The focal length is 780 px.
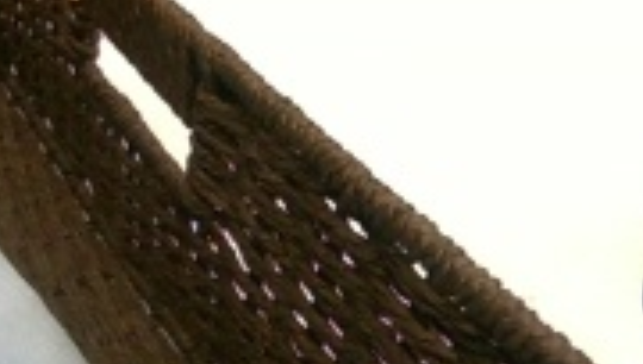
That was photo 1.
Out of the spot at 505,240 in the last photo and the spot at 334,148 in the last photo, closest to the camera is the spot at 334,148 in the last photo.
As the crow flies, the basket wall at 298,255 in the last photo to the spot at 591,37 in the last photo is 40.5 cm.
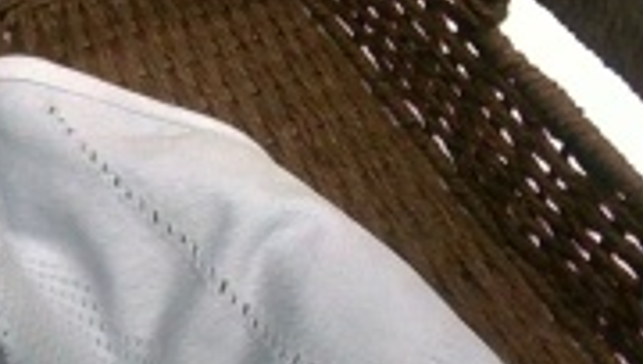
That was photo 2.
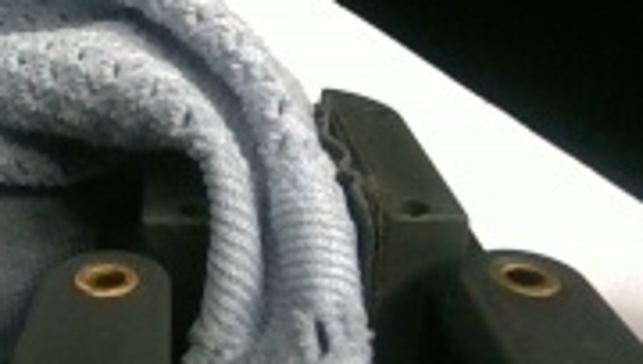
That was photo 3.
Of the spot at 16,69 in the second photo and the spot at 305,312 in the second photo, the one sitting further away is the spot at 16,69 in the second photo.
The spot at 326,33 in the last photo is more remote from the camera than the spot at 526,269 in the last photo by 46.6 cm.
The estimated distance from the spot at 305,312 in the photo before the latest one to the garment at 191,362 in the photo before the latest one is 3.1 cm.
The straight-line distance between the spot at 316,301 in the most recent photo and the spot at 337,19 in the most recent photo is 50.7 cm.
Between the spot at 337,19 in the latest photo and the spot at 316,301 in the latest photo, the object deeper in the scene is the spot at 337,19 in the latest photo.
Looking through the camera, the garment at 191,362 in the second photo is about 19.2 cm away.
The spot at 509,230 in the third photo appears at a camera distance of 47.8 cm.
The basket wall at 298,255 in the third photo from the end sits 19.3 cm from the camera.
